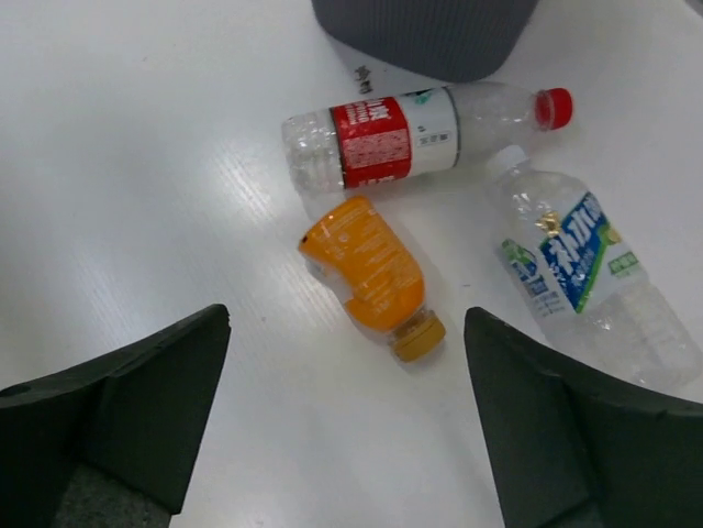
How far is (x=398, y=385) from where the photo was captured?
1.053 feet

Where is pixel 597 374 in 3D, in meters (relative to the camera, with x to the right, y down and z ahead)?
(0.047, 0.023, 0.085)

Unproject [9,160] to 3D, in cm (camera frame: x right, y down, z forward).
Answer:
(-30.1, -8.6, 36.4)

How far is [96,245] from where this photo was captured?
1.135 ft

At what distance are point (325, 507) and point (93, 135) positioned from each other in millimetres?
357

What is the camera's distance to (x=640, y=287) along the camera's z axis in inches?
11.03

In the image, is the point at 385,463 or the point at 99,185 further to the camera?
the point at 99,185

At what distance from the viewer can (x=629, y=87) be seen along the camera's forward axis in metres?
0.392

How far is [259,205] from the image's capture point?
357 millimetres

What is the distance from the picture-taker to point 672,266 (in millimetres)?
348

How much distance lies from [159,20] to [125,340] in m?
0.299

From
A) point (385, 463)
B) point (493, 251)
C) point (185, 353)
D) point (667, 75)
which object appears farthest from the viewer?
point (667, 75)

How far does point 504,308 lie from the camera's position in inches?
13.29

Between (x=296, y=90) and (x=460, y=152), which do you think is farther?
(x=296, y=90)

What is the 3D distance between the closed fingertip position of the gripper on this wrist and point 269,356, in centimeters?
19.5

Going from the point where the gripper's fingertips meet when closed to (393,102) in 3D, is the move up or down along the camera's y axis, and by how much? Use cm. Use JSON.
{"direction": "up", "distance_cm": 13.4}

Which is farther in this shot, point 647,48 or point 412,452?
point 647,48

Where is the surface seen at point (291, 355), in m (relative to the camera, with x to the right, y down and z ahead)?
(-0.053, 0.072, 0.326)

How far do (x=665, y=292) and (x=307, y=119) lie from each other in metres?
0.312

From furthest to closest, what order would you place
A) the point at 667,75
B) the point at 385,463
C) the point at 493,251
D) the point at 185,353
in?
the point at 667,75 → the point at 493,251 → the point at 385,463 → the point at 185,353

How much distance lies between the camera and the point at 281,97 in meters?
0.385

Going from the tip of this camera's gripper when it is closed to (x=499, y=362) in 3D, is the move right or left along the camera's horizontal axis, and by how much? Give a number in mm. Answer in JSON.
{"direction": "right", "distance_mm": 41}

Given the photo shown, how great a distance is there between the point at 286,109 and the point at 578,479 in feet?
1.212

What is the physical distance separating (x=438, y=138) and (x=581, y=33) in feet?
0.724

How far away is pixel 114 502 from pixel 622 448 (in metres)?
0.090

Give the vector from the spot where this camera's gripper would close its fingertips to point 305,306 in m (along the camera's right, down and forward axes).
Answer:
(-0.037, 0.016, 0.187)

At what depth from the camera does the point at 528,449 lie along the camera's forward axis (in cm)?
9.1
